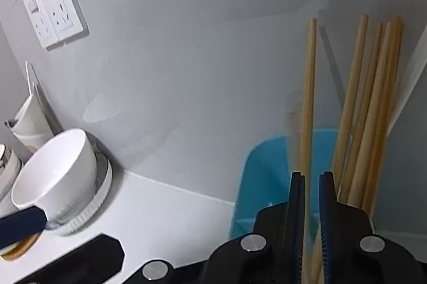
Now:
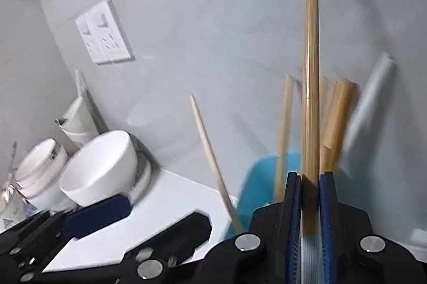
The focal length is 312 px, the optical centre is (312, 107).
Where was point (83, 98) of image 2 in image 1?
[34, 95]
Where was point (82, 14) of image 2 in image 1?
out of view
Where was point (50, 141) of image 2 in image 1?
[1, 147]
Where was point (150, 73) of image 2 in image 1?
[107, 49]
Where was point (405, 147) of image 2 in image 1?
out of view
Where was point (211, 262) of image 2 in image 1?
on the gripper
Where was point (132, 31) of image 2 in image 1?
out of view
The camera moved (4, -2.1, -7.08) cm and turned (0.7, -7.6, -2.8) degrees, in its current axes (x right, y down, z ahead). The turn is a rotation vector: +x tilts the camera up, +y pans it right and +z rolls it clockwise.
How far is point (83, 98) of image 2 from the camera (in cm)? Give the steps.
In image 1: (34, 95)
Lens distortion: too large to triangulate
Estimated depth ≈ 55.1 cm
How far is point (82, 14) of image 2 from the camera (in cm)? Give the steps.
In image 1: out of view, so can't triangulate
Estimated depth ≈ 37.3 cm
